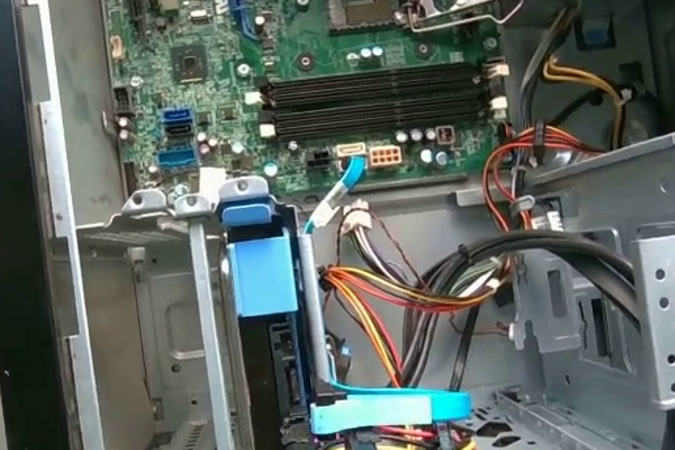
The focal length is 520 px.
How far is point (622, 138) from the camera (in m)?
0.307
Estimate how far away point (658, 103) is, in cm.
33.5
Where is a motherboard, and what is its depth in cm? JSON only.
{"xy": [267, 59], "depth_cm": 32.0}
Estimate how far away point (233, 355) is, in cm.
18.6
